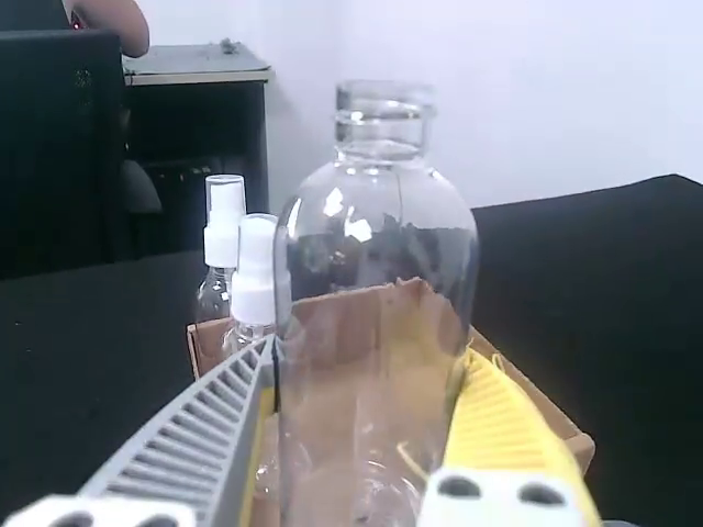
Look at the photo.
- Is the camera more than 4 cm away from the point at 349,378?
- yes
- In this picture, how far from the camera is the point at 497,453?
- 9 cm
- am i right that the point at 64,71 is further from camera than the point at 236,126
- no
